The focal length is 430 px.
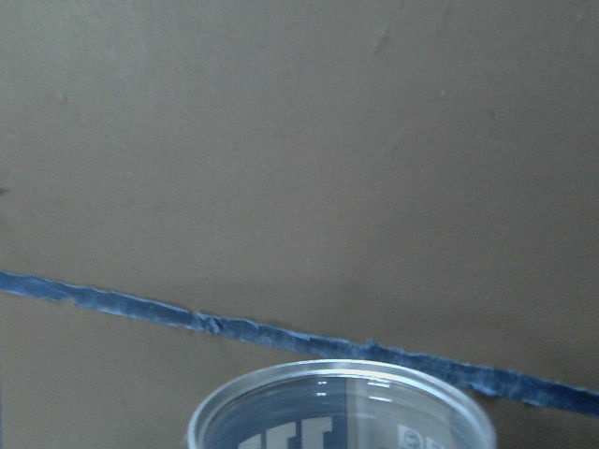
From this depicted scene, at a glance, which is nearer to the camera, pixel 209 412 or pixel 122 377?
pixel 209 412

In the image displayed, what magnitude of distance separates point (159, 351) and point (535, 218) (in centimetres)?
14.8

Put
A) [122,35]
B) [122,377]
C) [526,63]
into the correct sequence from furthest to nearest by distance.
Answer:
[122,377], [122,35], [526,63]

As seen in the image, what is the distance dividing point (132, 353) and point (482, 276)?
0.14m

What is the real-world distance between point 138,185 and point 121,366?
7.7 cm

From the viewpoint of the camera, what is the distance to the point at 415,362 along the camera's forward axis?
0.15 metres

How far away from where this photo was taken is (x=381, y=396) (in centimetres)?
14.1

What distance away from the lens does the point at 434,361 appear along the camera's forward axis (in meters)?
0.15

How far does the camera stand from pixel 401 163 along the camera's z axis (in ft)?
0.48

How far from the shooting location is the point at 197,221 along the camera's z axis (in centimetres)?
16.6

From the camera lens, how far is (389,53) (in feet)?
0.47

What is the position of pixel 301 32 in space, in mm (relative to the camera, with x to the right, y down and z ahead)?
(1, -66, 147)

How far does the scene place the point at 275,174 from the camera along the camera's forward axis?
0.513ft

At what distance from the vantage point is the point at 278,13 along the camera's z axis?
14.8 centimetres

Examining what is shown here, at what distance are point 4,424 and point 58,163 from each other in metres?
0.13

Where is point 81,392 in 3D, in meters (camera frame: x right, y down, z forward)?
(-0.095, 0.073, 0.190)

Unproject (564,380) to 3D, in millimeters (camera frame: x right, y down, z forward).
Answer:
(87, 51, 142)

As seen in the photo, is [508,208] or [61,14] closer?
[508,208]

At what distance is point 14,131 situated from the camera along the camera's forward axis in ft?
0.59

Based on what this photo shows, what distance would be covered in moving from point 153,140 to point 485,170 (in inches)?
4.70

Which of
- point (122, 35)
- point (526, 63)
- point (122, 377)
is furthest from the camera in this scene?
point (122, 377)

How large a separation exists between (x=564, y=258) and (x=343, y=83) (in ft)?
0.30

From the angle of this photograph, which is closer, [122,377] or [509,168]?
[509,168]
